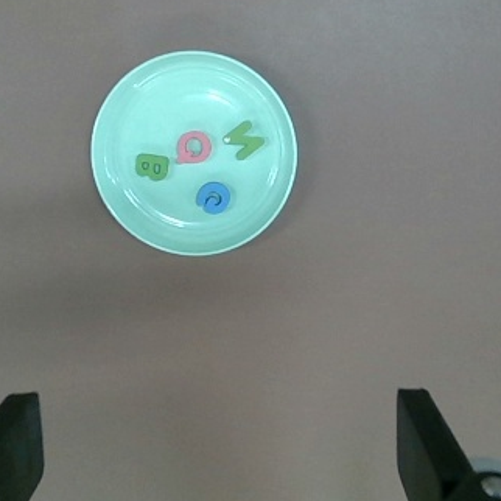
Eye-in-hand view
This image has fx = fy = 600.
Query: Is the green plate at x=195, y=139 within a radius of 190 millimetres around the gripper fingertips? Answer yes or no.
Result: No.
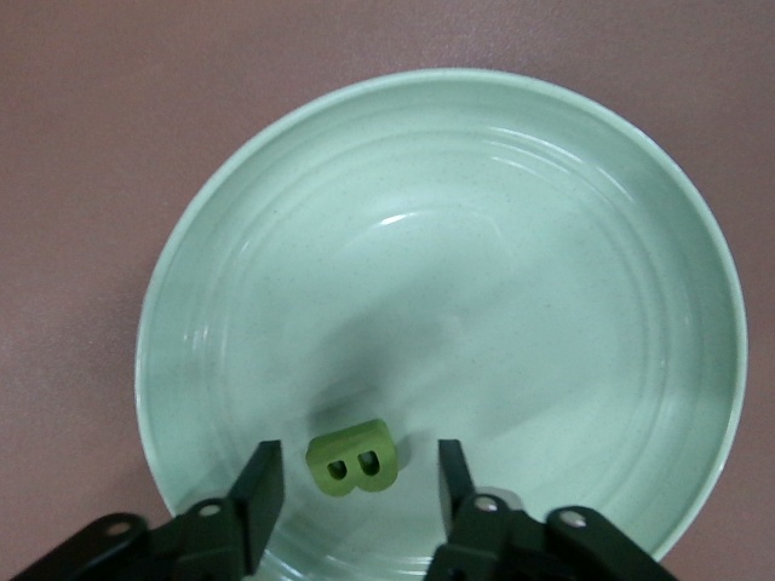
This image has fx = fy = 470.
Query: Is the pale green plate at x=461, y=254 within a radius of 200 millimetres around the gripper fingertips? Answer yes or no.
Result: Yes.
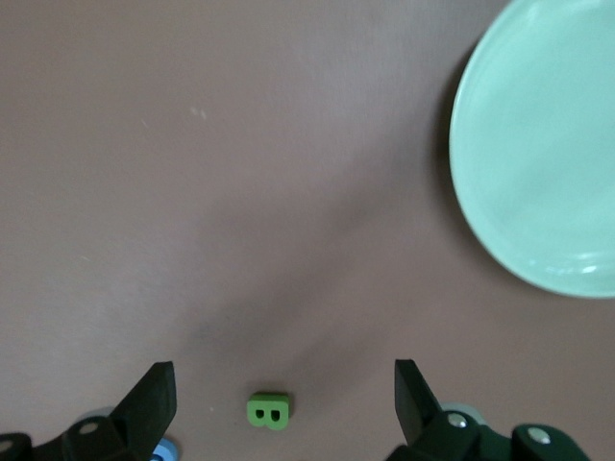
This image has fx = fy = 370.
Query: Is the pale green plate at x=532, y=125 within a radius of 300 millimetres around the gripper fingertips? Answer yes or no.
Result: Yes.
